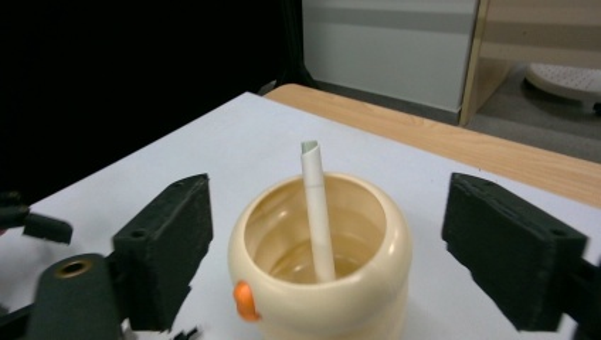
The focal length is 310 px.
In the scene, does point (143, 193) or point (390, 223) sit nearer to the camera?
point (390, 223)

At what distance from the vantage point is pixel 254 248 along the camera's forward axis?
7.45 inches

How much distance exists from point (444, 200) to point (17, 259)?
44.3 cm

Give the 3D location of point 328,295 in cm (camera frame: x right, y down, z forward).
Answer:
(1.3, 5.6, 13.8)

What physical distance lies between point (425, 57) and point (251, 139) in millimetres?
1222

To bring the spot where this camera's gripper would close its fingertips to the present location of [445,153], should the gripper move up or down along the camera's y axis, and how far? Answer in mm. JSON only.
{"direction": "up", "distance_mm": 26}

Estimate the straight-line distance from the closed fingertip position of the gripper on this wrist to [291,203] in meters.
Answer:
0.101

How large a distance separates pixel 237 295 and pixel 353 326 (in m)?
0.057

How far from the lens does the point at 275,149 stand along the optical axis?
1.342 feet

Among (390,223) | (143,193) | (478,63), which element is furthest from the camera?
(478,63)

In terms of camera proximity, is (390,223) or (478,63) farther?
(478,63)

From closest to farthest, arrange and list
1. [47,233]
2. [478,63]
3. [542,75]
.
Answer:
[47,233] → [478,63] → [542,75]

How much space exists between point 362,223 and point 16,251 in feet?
1.241

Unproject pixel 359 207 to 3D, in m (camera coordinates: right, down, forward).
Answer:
(0.038, 0.025, 0.200)

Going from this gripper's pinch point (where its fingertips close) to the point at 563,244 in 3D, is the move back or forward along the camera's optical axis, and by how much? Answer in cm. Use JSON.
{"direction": "back", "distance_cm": 5.5}

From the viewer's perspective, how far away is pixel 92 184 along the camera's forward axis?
41.4cm

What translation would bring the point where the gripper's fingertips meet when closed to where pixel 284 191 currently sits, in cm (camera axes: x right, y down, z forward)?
(-1.9, 0.8, 9.1)

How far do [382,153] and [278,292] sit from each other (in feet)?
0.853

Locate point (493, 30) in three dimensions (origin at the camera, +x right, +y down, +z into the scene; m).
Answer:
(0.746, -0.536, 1.175)

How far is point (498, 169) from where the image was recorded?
34.5 cm

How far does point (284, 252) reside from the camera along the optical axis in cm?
22.0

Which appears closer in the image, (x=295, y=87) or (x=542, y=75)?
(x=295, y=87)

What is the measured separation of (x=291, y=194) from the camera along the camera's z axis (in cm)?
20.7

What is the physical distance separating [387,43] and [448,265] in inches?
55.80

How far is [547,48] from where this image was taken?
1.101 m

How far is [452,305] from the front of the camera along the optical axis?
8.60 inches

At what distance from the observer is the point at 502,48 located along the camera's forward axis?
3.907 feet
